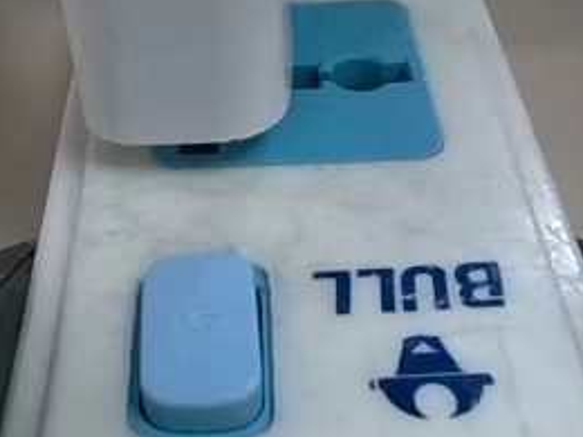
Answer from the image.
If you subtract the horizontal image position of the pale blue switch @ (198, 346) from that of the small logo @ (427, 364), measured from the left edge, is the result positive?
yes
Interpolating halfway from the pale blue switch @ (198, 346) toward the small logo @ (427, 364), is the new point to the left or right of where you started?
right
